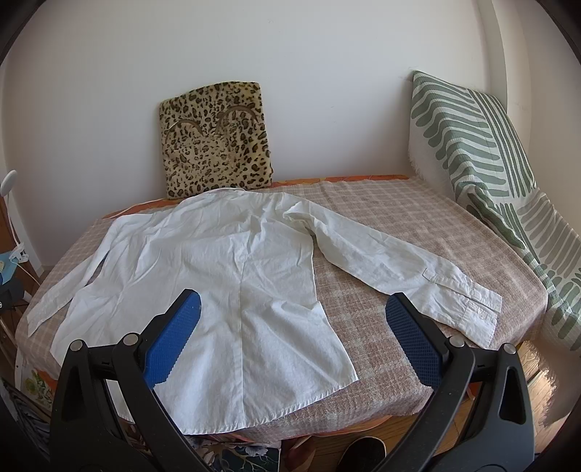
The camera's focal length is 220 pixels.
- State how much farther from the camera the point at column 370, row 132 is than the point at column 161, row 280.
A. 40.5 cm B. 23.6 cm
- A.
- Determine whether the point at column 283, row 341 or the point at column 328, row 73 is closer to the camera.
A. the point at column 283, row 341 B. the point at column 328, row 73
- A.
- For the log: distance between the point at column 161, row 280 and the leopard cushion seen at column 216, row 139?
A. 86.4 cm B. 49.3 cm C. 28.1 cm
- B.
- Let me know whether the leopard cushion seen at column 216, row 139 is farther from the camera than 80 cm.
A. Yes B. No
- B.
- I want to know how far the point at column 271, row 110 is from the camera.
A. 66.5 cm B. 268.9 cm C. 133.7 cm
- A.
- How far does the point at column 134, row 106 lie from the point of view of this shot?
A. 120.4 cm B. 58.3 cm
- B.
